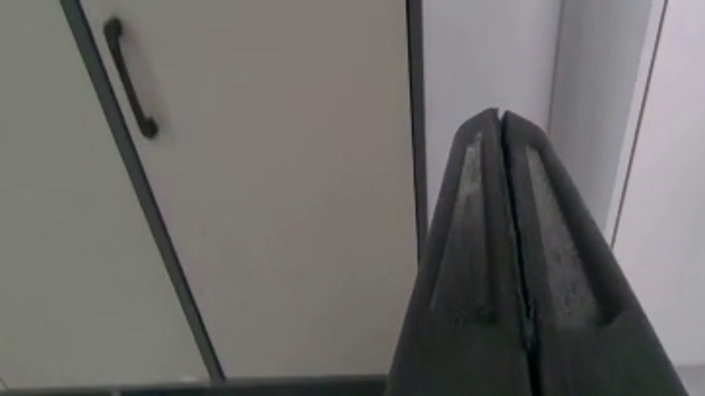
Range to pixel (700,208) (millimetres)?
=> 536 millimetres
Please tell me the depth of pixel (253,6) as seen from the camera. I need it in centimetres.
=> 42.3 centimetres
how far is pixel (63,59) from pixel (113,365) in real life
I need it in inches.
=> 14.6 inches
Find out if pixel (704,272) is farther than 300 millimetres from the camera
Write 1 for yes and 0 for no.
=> 1
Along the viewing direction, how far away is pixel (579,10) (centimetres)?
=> 59.2 centimetres
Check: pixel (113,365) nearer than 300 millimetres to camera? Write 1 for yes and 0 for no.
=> 0
